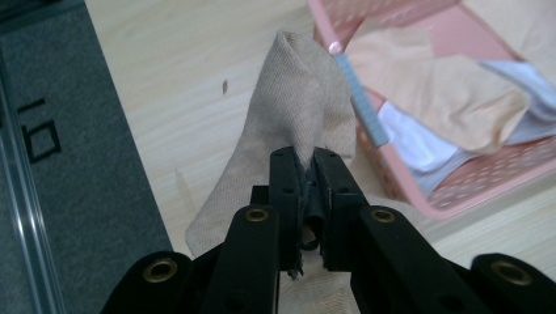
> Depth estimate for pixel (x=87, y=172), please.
I'd estimate 963 millimetres.
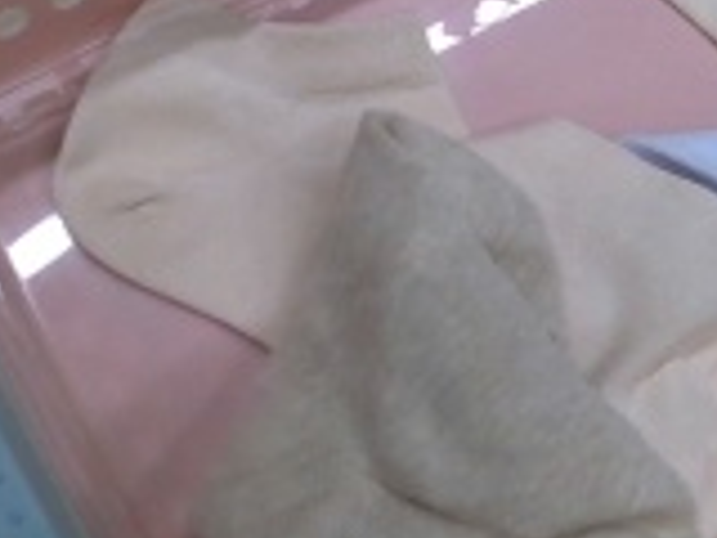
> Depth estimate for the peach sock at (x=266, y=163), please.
I'd estimate 230 millimetres.
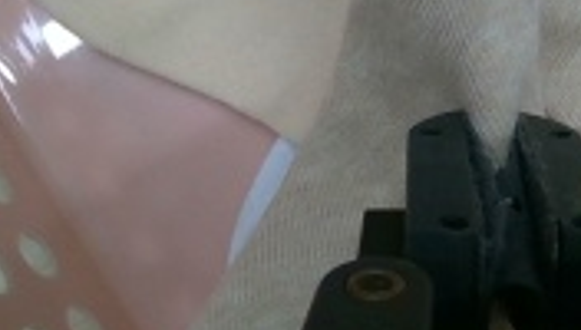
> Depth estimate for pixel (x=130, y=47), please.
I'd estimate 151 millimetres.
